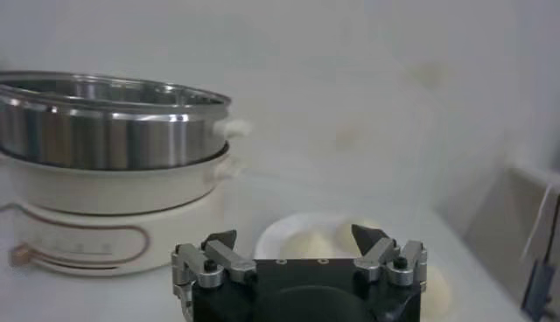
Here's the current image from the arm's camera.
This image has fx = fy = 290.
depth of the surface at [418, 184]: 28.0 in
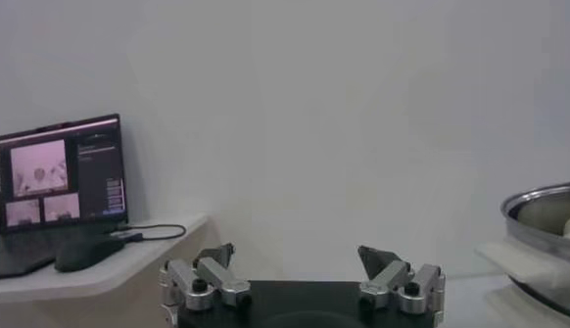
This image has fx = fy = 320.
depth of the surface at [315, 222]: 27.1 in
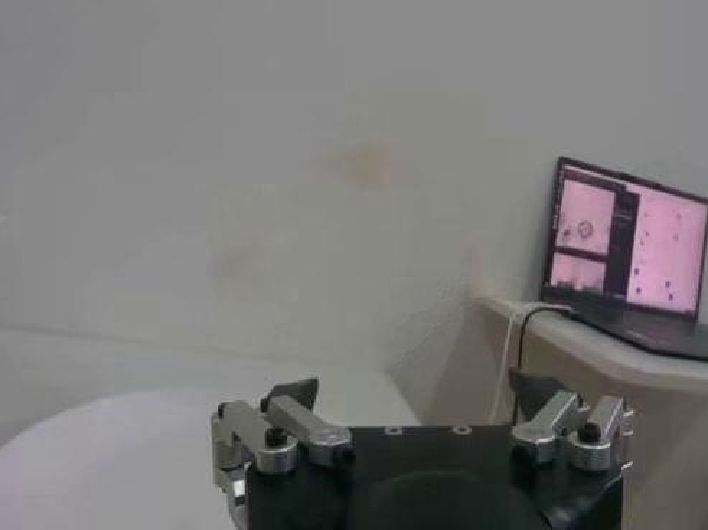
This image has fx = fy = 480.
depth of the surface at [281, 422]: 6.6 in
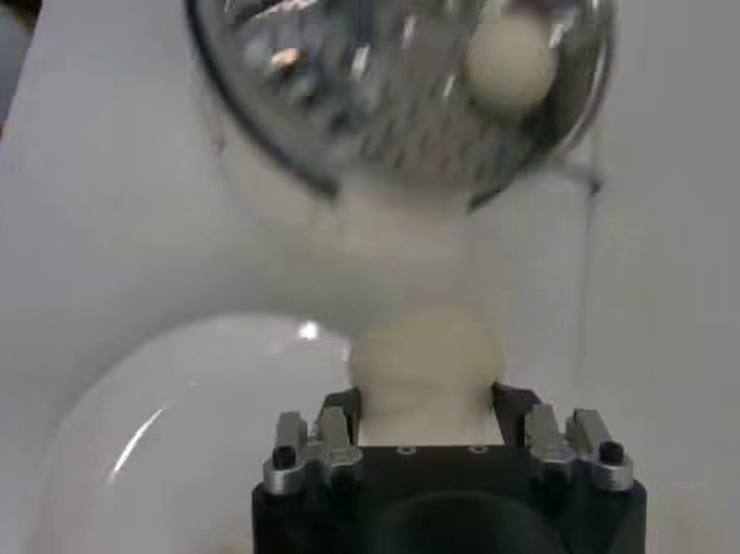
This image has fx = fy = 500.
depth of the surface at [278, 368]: 17.5 in
